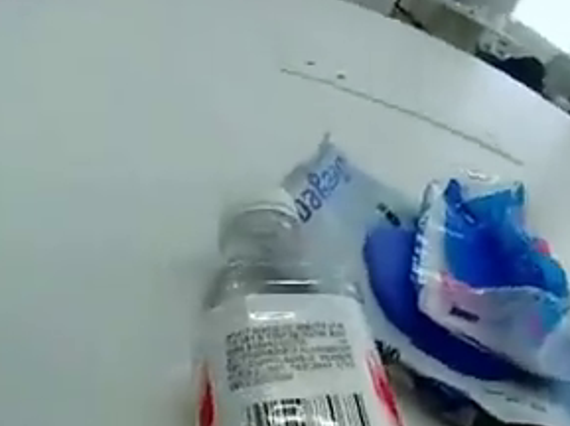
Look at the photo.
- Please tell me the depth of the plastic bag seen at (472, 294) as seen from the camera.
A: 38.3 centimeters
B: 17.4 centimeters
C: 7.9 centimeters
- B
- Compute the norm of the vector from the plastic bag seen at (472, 294) to the surface at (233, 354).
A: 28.0 centimeters
B: 8.1 centimeters
C: 12.3 centimeters
D: 18.5 centimeters
- C
- How far off is the surface at (144, 281) from whoever took this picture?
A: 30.3 centimeters
B: 54.4 centimeters
C: 16.9 centimeters
- C
- Identify whichever of the surface at (233, 354) and the surface at (411, 54) lies farther from the camera.
A: the surface at (411, 54)
B: the surface at (233, 354)
- A
- Estimate the true distance between the surface at (421, 24) and the surface at (229, 75).
A: 1612.3 centimeters
B: 442.1 centimeters
C: 844.3 centimeters
- B
